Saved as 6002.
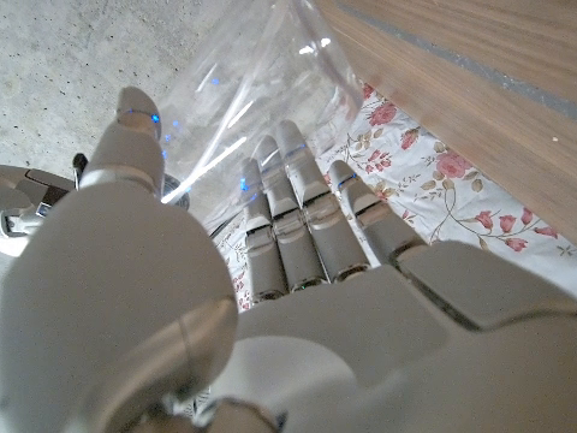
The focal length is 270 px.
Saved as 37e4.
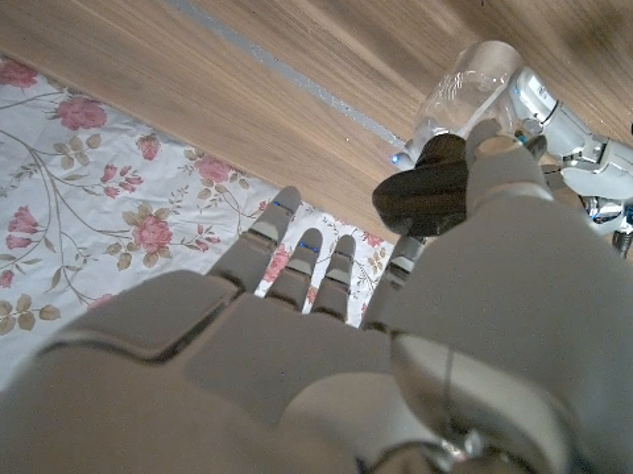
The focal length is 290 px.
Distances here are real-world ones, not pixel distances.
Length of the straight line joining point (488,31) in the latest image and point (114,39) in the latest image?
I'd say 0.46 meters.
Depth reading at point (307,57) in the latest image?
That's 0.37 meters.
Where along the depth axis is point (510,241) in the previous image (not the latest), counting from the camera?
Close to 0.43 meters.
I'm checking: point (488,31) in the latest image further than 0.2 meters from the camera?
yes
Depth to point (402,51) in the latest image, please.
I'd say 0.33 meters.
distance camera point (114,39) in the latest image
Approximately 0.42 meters.
